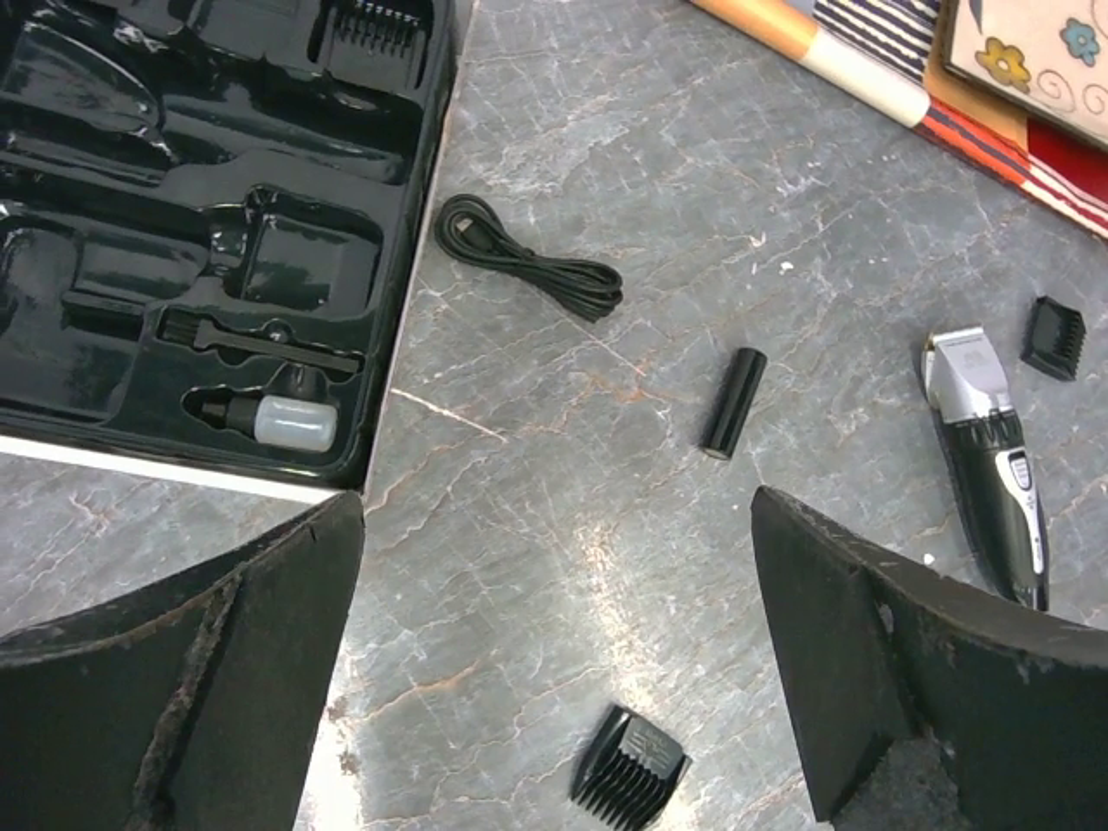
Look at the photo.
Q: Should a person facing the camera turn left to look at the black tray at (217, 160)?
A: No.
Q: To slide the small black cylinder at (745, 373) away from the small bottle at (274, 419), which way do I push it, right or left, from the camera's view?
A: Right.
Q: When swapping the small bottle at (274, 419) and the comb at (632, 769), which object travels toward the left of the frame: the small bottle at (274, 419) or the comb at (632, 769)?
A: The comb.
